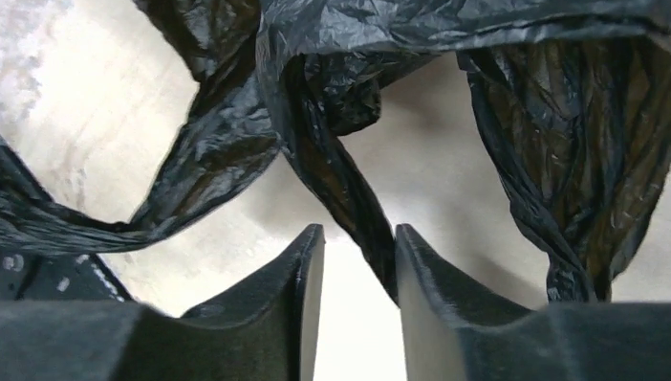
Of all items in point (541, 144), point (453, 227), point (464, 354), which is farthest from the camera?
point (453, 227)

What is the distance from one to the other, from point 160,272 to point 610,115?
0.270 m

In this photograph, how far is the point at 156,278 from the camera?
0.284 metres

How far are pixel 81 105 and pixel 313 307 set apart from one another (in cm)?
32.0

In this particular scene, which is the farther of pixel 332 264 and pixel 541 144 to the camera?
pixel 332 264

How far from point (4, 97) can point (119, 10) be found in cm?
17.2

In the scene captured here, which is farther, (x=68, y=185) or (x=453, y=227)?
(x=68, y=185)

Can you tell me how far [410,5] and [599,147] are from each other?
2.72 inches

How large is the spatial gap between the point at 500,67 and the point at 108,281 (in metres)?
0.298

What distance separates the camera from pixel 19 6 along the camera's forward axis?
402 mm

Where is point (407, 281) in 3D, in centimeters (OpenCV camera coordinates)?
(1.8, 2.3, 10.4)

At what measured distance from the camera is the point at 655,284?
0.486ft

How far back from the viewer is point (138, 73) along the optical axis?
1.014ft

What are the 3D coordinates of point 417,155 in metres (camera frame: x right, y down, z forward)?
(0.040, -0.017, 0.199)

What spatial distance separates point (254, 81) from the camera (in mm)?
172

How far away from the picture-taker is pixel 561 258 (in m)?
0.128

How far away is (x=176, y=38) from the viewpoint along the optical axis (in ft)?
0.561

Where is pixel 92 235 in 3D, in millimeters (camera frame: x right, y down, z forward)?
(-99, 18, 175)

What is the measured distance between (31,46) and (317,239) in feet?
1.306

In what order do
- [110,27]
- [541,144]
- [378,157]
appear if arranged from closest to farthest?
[541,144]
[378,157]
[110,27]

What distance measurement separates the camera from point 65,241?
0.175 m

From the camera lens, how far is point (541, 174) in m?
0.123

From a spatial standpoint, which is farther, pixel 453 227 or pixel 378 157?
pixel 378 157
